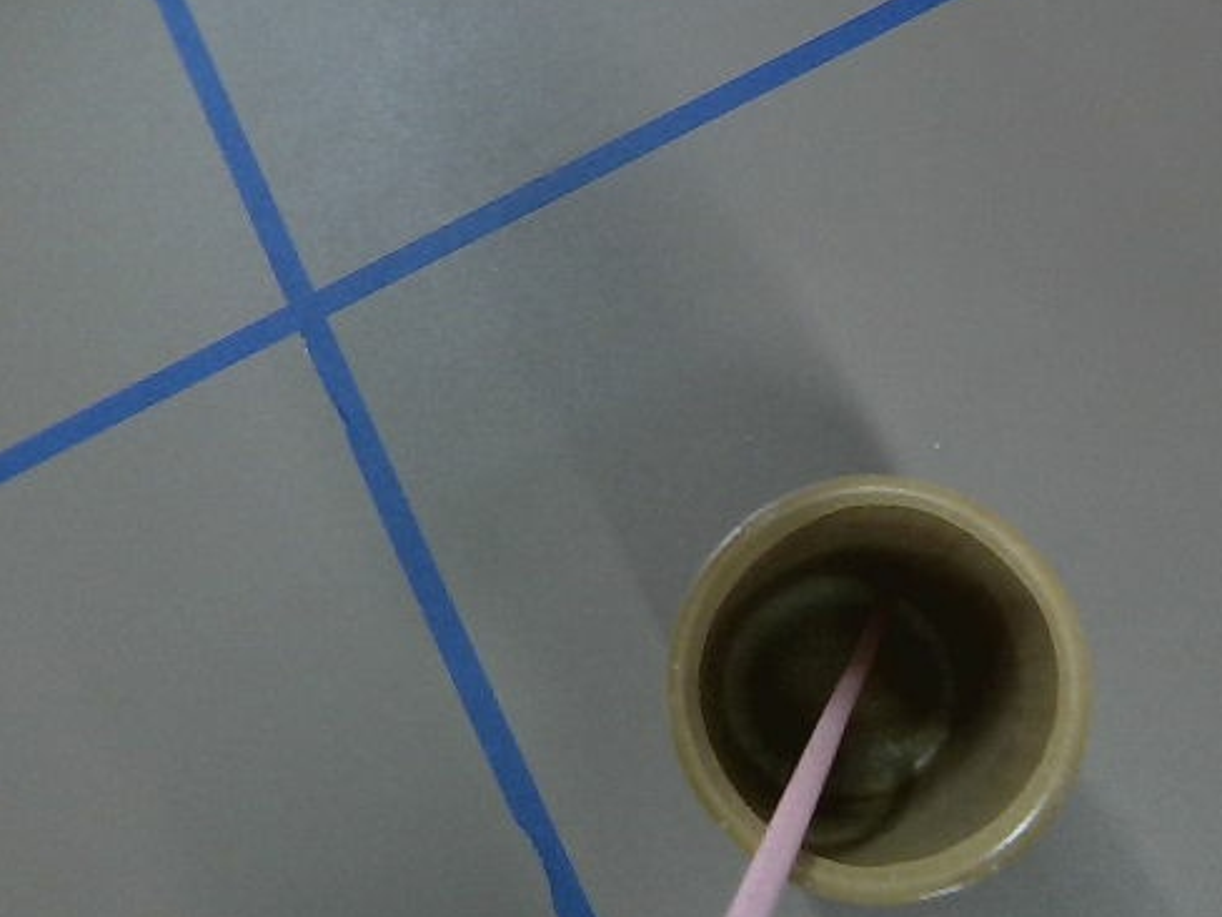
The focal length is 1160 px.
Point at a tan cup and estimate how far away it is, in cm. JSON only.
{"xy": [920, 547], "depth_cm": 27.5}
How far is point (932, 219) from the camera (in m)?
0.380
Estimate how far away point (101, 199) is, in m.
0.405
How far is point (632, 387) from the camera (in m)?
0.374
